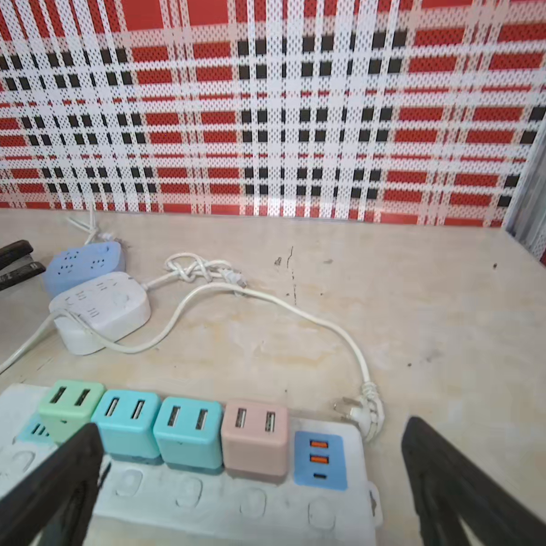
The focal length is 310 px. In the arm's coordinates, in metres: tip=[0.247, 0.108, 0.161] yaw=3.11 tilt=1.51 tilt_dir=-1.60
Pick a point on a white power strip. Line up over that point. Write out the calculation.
White power strip: pixel (232, 511)
Where the gripper would land: below the image
Gap right in the image ≈ -0.013 m
Gap up in the image ≈ 0.036 m
Image right, in the arm's axes = (cos(yaw), sin(yaw)) = (cos(3.11), sin(3.11)) = (-1.000, 0.032)
Image up, in the arm's axes = (-sin(yaw), cos(yaw)) = (-0.032, -1.000)
Move = gap right × image right + gap up × image up = -0.013 × (-1.000, 0.032) + 0.036 × (-0.032, -1.000) = (0.012, -0.036) m
Target = tip + move = (0.247, 0.108) + (0.012, -0.036) = (0.259, 0.072) m
Distance to move = √(0.012² + (-0.036)²) = 0.038 m
Lined up before the move (within 0.02 m)? 0.038 ≥ 0.02, so no
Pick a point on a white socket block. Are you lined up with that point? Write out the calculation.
White socket block: pixel (101, 307)
Where the gripper would land: below the image
Gap right in the image ≈ -0.173 m
Gap up in the image ≈ 0.231 m
Image right, in the arm's axes = (cos(yaw), sin(yaw)) = (cos(3.11), sin(3.11)) = (-1.000, 0.032)
Image up, in the arm's axes = (-sin(yaw), cos(yaw)) = (-0.032, -1.000)
Move = gap right × image right + gap up × image up = -0.173 × (-1.000, 0.032) + 0.231 × (-0.032, -1.000) = (0.166, -0.237) m
Target = tip + move = (0.247, 0.108) + (0.166, -0.237) = (0.413, -0.129) m
Distance to move = √(0.166² + (-0.237)²) = 0.289 m
Lined up (within 0.02 m)? 0.289 ≥ 0.02, so no
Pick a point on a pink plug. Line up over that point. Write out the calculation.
Pink plug: pixel (255, 437)
Where the gripper would land: below the image
Gap right in the image ≈ 0.002 m
Gap up in the image ≈ 0.051 m
Image right, in the arm's axes = (cos(yaw), sin(yaw)) = (cos(3.11), sin(3.11)) = (-1.000, 0.032)
Image up, in the arm's axes = (-sin(yaw), cos(yaw)) = (-0.032, -1.000)
Move = gap right × image right + gap up × image up = 0.002 × (-1.000, 0.032) + 0.051 × (-0.032, -1.000) = (-0.004, -0.051) m
Target = tip + move = (0.247, 0.108) + (-0.004, -0.051) = (0.243, 0.057) m
Distance to move = √((-0.004)² + (-0.051)²) = 0.051 m
Lined up before the move (within 0.02 m)? 0.051 ≥ 0.02, so no
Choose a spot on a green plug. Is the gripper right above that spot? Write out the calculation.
Green plug: pixel (70, 404)
Where the gripper would land: below the image
Gap right in the image ≈ -0.119 m
Gap up in the image ≈ 0.076 m
Image right, in the arm's axes = (cos(yaw), sin(yaw)) = (cos(3.11), sin(3.11)) = (-1.000, 0.032)
Image up, in the arm's axes = (-sin(yaw), cos(yaw)) = (-0.032, -1.000)
Move = gap right × image right + gap up × image up = -0.119 × (-1.000, 0.032) + 0.076 × (-0.032, -1.000) = (0.117, -0.080) m
Target = tip + move = (0.247, 0.108) + (0.117, -0.080) = (0.364, 0.028) m
Distance to move = √(0.117² + (-0.080)²) = 0.142 m
Lined up (within 0.02 m)? 0.142 ≥ 0.02, so no
